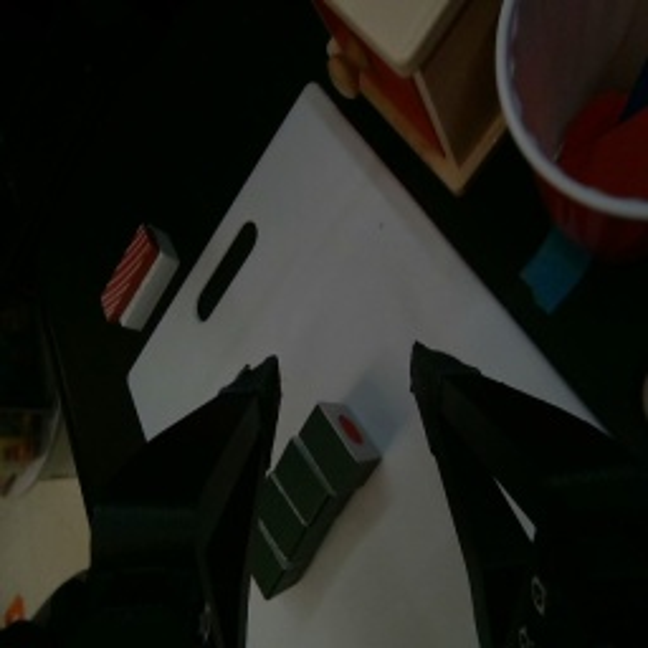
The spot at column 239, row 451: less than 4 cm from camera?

no

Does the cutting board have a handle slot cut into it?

Yes, it does.

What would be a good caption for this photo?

A robot gripper reaches over toy sushi pieces on a white cutting board in dim light.

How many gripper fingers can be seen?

Two gripper fingers can be seen.

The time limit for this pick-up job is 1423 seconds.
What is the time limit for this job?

1423 seconds

